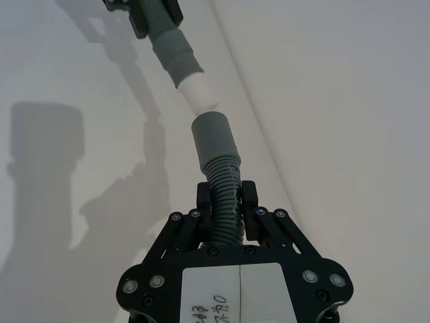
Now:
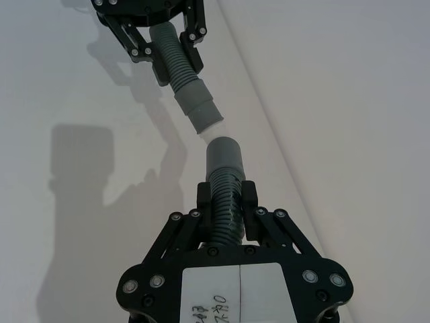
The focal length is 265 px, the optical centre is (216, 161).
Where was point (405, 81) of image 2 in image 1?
[377, 52]
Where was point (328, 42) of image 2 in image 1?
[306, 12]
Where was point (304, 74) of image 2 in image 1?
[282, 44]
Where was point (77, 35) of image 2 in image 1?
out of view
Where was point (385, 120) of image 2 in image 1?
[358, 91]
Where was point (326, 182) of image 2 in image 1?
[300, 152]
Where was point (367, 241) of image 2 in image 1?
[335, 207]
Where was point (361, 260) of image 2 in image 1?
[330, 225]
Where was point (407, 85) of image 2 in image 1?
[379, 57]
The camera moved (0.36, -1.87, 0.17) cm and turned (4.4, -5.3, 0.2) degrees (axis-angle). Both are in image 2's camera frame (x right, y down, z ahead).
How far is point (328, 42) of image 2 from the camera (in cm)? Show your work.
Match in image 1: (306, 12)
Lens distortion: small
With the camera's turn undone = (306, 12) rotated by (-4.4, 5.3, -0.2) degrees = (330, 33)
Shift in y = 33 - 42 = -9 px, too small to triangulate
Depth ~ 46.9 cm
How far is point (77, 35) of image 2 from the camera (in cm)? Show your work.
Match in image 1: out of view, so can't triangulate
Depth ~ 30.9 cm
